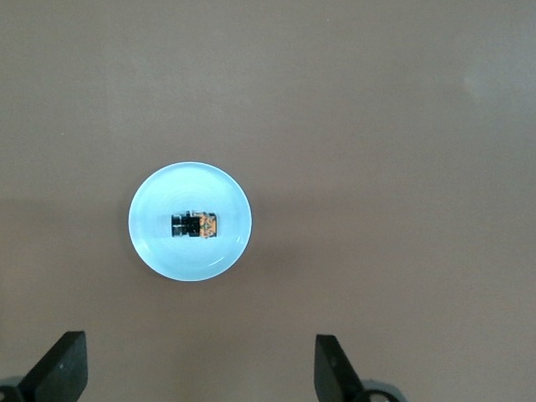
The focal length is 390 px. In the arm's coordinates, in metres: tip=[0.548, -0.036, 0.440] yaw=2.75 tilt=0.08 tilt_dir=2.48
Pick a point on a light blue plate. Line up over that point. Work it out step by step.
Light blue plate: at (188, 185)
Going straight down, the gripper lands at: (198, 202)
Offset right in the image ≈ -0.014 m
Offset up in the image ≈ 0.026 m
Image right, in the arm's axes = (cos(yaw), sin(yaw)) = (cos(2.75), sin(2.75)) = (-0.924, 0.382)
Image up, in the arm's axes = (-sin(yaw), cos(yaw)) = (-0.382, -0.924)
Move = offset right × image right + offset up × image up = -0.014 × (-0.924, 0.382) + 0.026 × (-0.382, -0.924) = (0.003, -0.029) m
Target = tip + move = (0.548, -0.036) + (0.003, -0.029) = (0.551, -0.065) m
Length of the move = √(0.003² + (-0.029)²) = 0.029 m
Lined up before moving (within 0.02 m)? 0.029 ≥ 0.02, so no
